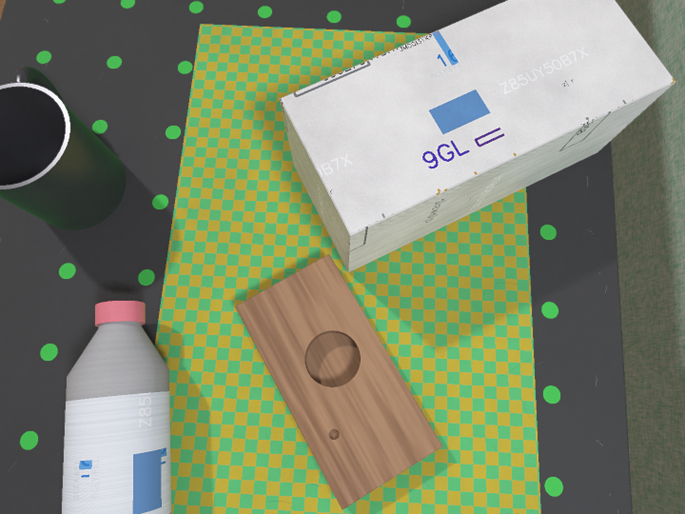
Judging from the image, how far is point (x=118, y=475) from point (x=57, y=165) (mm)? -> about 185 millimetres
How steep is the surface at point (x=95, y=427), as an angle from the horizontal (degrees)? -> about 1°
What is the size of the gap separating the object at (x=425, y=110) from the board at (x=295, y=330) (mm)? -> about 7 millimetres
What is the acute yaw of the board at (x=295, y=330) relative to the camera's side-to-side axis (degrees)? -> about 60°
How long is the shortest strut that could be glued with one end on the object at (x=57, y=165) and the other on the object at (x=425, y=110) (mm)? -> about 130 millimetres
